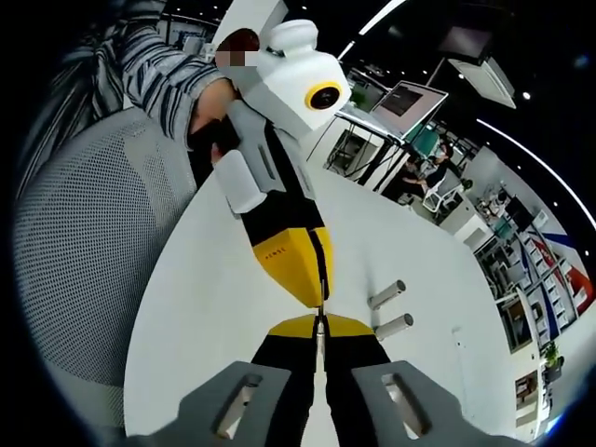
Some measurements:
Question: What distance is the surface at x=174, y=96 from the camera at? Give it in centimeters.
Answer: about 11.2cm

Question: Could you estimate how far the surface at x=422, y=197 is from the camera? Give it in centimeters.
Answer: about 210.2cm

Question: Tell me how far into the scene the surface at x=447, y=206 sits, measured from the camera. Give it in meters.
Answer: about 2.926m

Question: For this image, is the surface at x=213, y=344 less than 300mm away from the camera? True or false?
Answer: true

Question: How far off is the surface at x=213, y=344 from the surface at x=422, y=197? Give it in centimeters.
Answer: about 247.8cm

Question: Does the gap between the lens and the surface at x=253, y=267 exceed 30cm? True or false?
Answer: false

